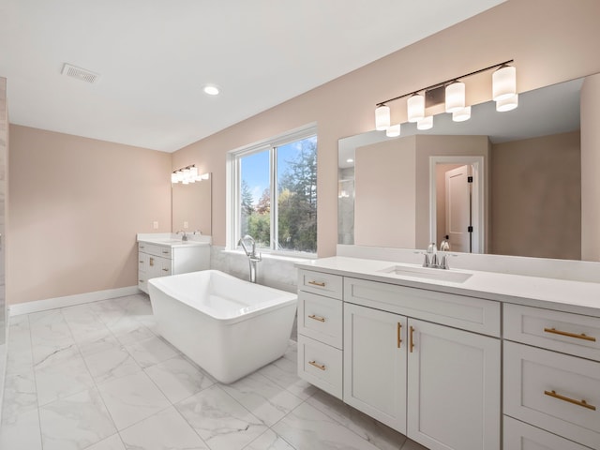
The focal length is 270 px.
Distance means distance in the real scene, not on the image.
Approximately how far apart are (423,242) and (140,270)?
4157 millimetres

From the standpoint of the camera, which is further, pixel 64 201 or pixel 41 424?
pixel 64 201

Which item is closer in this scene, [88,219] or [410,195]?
[410,195]

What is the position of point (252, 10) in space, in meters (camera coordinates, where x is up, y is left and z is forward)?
(1.28, 0.28, 1.58)

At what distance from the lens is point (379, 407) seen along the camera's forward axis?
1.42m

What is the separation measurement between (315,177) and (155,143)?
9.81ft

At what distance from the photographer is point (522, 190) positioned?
147 cm

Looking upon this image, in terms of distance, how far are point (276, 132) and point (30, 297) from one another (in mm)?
3777

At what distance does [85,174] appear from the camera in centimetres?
383

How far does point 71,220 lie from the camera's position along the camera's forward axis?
3723mm

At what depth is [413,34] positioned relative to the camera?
176cm

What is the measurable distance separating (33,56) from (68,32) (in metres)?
0.54

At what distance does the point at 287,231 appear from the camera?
3018 mm

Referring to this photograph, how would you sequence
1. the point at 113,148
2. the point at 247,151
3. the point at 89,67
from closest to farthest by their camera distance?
the point at 89,67 → the point at 247,151 → the point at 113,148

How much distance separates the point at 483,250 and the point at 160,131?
3.90m

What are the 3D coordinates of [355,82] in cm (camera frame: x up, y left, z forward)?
(117, -46, 217)

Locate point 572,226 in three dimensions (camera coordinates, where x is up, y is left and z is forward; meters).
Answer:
(-0.01, -1.36, 1.33)

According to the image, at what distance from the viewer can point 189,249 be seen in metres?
3.60

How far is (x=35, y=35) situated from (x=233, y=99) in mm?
1441

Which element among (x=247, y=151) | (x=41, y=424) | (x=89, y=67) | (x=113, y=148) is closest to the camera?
(x=41, y=424)

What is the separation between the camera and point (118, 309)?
3535 millimetres

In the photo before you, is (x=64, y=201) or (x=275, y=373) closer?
(x=275, y=373)

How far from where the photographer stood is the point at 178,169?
4.52m
